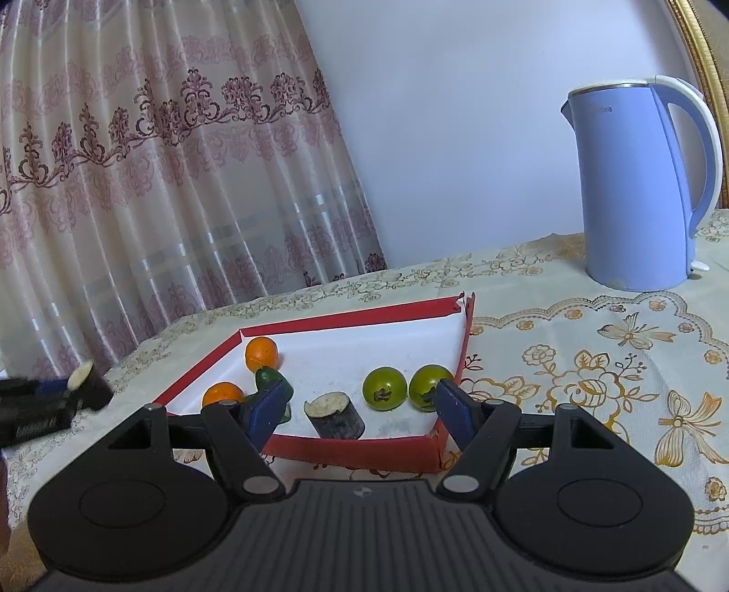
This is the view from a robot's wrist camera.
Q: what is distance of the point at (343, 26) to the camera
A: Estimated at 0.951 m.
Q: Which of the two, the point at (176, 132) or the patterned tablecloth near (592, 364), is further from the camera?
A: The point at (176, 132) is the more distant one.
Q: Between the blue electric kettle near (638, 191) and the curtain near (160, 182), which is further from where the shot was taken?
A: The curtain is the farther one.
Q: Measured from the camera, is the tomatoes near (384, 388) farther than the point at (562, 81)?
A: No.
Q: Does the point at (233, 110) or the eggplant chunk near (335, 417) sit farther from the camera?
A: Looks like the point at (233, 110).
